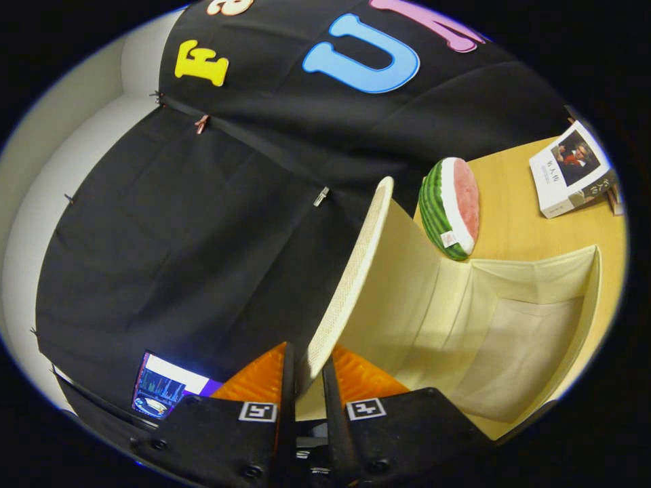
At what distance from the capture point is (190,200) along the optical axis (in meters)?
0.873

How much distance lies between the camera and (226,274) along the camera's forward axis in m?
0.886

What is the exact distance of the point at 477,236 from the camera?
450 mm

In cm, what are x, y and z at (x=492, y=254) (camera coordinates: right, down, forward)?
(36.1, 2.1, 37.9)

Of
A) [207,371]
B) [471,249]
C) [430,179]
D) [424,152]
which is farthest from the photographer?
[207,371]

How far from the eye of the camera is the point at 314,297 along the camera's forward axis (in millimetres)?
981

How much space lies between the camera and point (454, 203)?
425 millimetres

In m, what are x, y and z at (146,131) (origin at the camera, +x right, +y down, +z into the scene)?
(-1.008, -0.777, 0.805)

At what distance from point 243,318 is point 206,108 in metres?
1.220

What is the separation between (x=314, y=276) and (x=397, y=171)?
63.8 cm

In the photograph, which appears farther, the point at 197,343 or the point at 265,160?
the point at 265,160

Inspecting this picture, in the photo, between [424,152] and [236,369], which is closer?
[424,152]

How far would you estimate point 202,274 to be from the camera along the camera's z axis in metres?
0.851

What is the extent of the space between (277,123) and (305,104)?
0.194 m

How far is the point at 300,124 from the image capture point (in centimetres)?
79.0

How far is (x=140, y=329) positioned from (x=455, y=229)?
1293mm

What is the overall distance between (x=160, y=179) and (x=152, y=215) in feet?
0.690

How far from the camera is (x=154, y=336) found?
726mm

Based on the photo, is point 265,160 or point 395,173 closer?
point 395,173

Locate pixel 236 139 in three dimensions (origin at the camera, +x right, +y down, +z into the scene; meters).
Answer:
(-0.442, -0.625, 0.958)

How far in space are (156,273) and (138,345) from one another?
0.457m

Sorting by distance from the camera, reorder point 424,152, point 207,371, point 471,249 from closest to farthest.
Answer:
1. point 471,249
2. point 424,152
3. point 207,371

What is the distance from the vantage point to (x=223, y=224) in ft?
2.936
